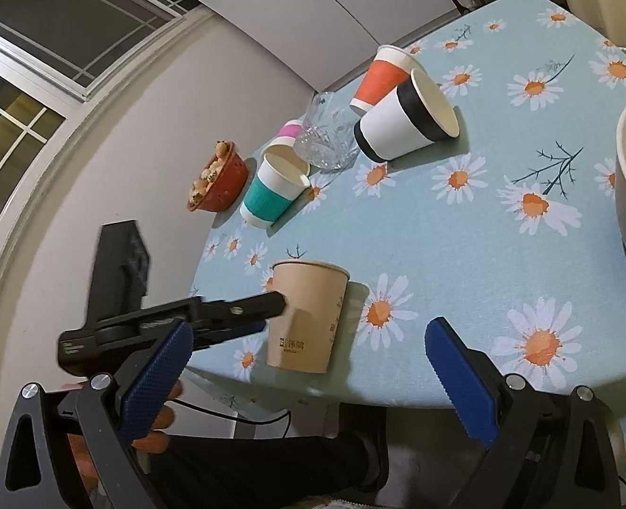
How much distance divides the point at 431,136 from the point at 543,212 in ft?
0.395

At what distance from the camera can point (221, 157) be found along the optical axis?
617 mm

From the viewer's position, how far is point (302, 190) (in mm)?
390

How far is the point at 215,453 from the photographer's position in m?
0.327

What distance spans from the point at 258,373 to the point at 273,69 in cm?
162.3

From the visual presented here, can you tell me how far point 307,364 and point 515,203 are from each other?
8.00 inches

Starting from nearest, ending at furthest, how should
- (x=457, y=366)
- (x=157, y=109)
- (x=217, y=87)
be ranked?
(x=457, y=366), (x=157, y=109), (x=217, y=87)

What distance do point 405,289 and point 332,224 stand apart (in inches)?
5.21

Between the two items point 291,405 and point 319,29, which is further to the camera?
point 319,29

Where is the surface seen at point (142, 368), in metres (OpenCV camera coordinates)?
(-0.053, 0.036, 0.074)

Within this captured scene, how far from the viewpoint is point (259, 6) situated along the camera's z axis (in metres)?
1.101

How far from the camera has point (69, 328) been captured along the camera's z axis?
0.551 meters

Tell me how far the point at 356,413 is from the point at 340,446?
115mm

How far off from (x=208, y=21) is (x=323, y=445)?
6.020 feet

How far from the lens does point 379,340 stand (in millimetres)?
219

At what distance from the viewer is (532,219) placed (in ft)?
0.524

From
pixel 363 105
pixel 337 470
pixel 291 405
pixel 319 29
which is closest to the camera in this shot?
pixel 363 105

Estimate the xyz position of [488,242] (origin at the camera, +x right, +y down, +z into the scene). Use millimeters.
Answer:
(127, -7, 182)

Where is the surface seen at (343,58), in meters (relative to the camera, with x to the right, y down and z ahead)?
(0.182, -1.099, 1.364)

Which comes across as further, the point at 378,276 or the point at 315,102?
the point at 315,102

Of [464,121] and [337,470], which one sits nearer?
[464,121]

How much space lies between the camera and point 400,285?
0.746ft

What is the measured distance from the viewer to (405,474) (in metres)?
0.463
